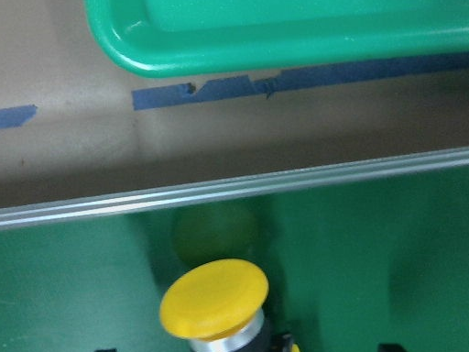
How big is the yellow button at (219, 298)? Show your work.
Real size ≈ 4.1 cm
Edge pixels: (161, 318), (268, 282)
Size in pixels = sqrt((268 - 161)^2 + (318 - 282)^2) = 113 px
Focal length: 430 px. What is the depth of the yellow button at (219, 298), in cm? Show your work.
Distance from the camera = focal length * real size / size in pixels = 430 * 4.1 / 113 = 15.6 cm
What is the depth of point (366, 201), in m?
0.154
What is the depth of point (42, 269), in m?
0.163
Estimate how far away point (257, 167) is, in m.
0.221
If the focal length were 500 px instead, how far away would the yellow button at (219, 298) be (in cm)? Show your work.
Distance from the camera = focal length * real size / size in pixels = 500 * 4.1 / 113 = 18.1 cm
